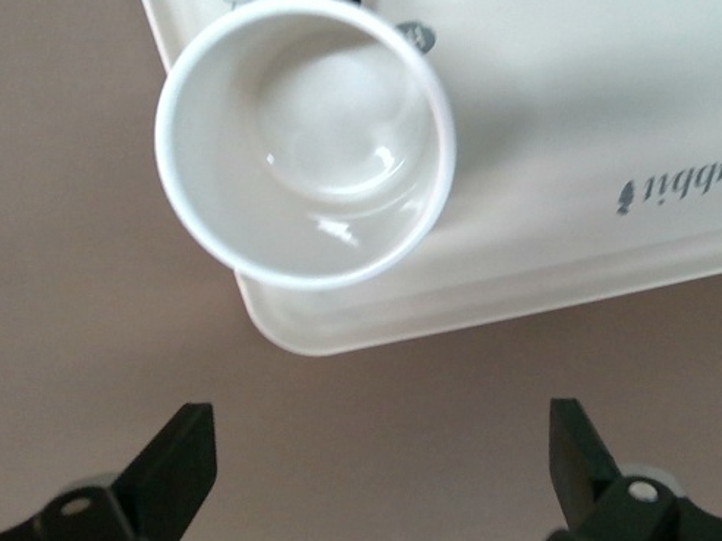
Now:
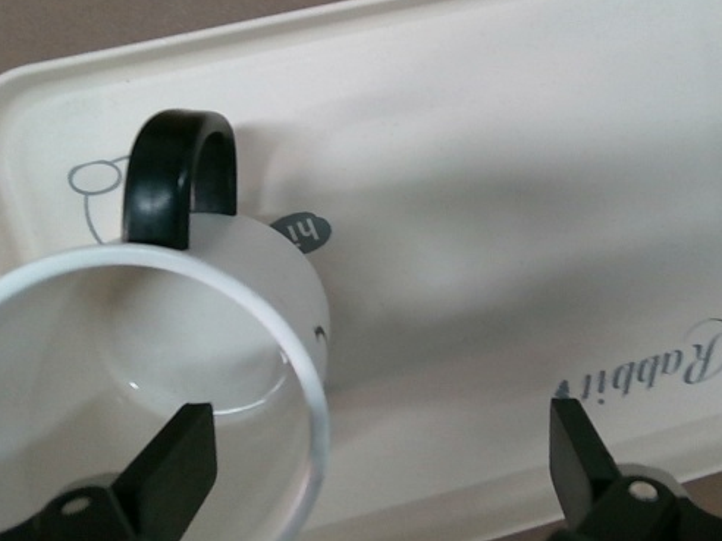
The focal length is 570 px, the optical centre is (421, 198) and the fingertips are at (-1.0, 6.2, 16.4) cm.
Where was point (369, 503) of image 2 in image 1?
[460, 276]
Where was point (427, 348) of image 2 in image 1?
[513, 146]
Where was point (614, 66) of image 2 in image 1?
out of view
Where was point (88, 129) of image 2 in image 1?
out of view
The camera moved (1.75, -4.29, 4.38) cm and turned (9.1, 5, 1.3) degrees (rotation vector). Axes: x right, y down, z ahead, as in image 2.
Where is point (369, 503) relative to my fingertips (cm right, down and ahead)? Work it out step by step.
Same point in image 1: (460, 276)
Lens distortion: small
With the camera's turn undone = (460, 276) rotated by (-9.1, -5, -1.3) degrees = (413, 370)
Shift in y = 370 - 503 = -133 px
Pixels from centre = 370 - 198 = 172 px
Depth = (focal length · move down - pixels from centre · move ahead) / shift = (570 · (-4.29) - 172 · 4.38) / (-133) = (-2445.3 - 753.36) / (-133) = -3198.66 / (-133) = 24.1 cm
Right of the camera = (x - centre x) · depth / focal length = (369 - 421) · 24.1 / 570 = -2.2 cm
Down from the camera = (y - centre y) · depth / focal length = (503 - 198) · 24.1 / 570 = 12.9 cm
Offset = (right, down, depth) - fingertips = (-2.2, 12.9, 24.1) - (-1.0, 6.2, 16.4) = (-1.2, 6.7, 7.7) cm
If I closed now, would that point be between the fingertips? no
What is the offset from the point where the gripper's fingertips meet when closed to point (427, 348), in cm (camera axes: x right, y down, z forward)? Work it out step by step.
Same point in image 1: (513, 146)
Lens distortion: small
With the camera's turn undone = (513, 146) rotated by (-9.1, -5, -1.3) degrees = (462, 235)
Shift in y = 235 - 348 = -113 px
Pixels from centre = 235 - 198 = 37 px
Depth = (focal length · move down - pixels from centre · move ahead) / shift = (570 · (-4.29) - 37 · 4.38) / (-113) = (-2445.3 - 162.06) / (-113) = -2607.36 / (-113) = 23.1 cm
Right of the camera = (x - centre x) · depth / focal length = (427 - 421) · 23.1 / 570 = 0.2 cm
Down from the camera = (y - centre y) · depth / focal length = (348 - 198) · 23.1 / 570 = 6.1 cm
Offset = (right, down, depth) - fingertips = (0.2, 6.1, 23.1) - (-1.0, 6.2, 16.4) = (1.2, -0.1, 6.7) cm
If I closed now, would that point be between the fingertips? no
